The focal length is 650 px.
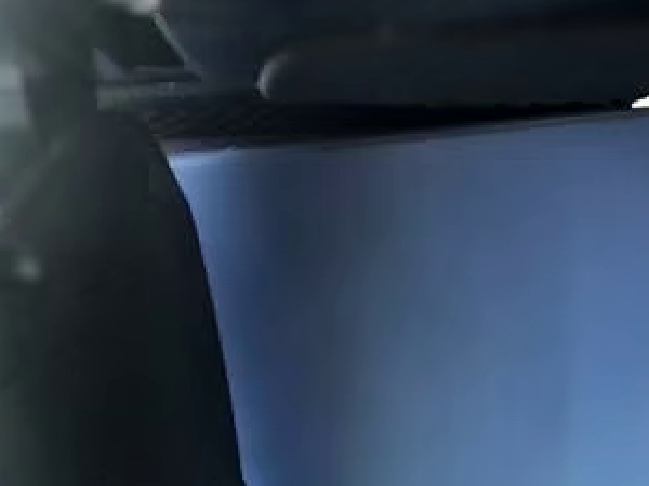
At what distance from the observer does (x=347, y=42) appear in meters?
0.058

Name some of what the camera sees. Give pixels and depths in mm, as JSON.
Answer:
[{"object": "cover", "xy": [528, 428], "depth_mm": 94}]

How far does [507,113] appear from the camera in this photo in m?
0.080

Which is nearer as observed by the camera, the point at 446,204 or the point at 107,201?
the point at 107,201

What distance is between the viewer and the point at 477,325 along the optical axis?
0.295 feet

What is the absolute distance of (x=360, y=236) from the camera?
0.270ft

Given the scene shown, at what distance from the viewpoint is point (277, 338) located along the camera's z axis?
82mm

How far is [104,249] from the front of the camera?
0.052 m

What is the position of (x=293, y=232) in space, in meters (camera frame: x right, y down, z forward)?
(-0.004, -0.001, 0.081)

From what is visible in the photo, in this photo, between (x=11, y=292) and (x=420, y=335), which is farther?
(x=420, y=335)

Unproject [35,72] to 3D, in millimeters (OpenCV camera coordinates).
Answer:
(-20, -12, 51)

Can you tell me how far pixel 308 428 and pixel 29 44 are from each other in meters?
0.064

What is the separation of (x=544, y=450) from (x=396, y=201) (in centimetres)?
4.5

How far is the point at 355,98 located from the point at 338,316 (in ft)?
0.091

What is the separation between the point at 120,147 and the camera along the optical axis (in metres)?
0.055

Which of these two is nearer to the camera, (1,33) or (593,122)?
(1,33)

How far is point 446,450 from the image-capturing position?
0.096m
